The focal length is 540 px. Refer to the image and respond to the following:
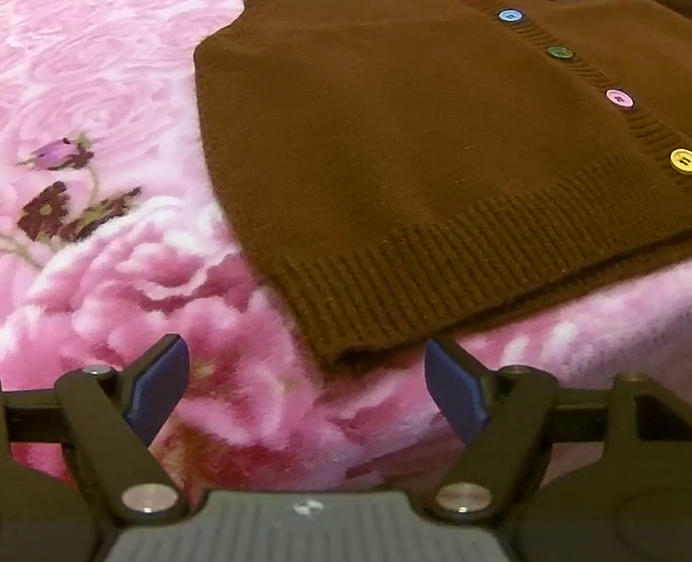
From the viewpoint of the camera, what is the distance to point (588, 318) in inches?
8.01

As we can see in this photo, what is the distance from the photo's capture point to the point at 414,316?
0.636ft

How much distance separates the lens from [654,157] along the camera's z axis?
0.820 ft

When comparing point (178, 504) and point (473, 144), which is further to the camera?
point (473, 144)

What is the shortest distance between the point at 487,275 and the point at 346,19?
265 millimetres

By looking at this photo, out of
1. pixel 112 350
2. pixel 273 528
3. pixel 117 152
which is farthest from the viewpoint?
pixel 117 152

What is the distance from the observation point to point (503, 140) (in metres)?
0.259

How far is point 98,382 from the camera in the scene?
9.7 cm

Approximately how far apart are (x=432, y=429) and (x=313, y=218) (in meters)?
0.099

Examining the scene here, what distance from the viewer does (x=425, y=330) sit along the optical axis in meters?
0.190

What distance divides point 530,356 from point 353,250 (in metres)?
0.079

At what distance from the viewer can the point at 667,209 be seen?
0.744ft

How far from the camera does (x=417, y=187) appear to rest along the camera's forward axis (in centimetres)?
23.8

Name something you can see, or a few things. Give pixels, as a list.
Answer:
- bed (29, 101)

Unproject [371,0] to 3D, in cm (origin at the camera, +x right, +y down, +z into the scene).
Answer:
(2.5, -22.9, 41.4)

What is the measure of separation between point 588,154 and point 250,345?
7.16 inches

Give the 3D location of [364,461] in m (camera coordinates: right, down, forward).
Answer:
(0.007, 0.061, 0.181)

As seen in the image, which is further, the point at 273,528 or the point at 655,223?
the point at 655,223
